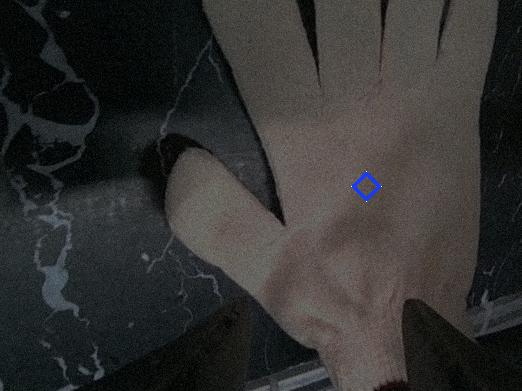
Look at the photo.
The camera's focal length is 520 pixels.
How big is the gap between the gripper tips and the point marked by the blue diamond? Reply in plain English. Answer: The fingertips are 0.083 meters from the point marked by the blue diamond.
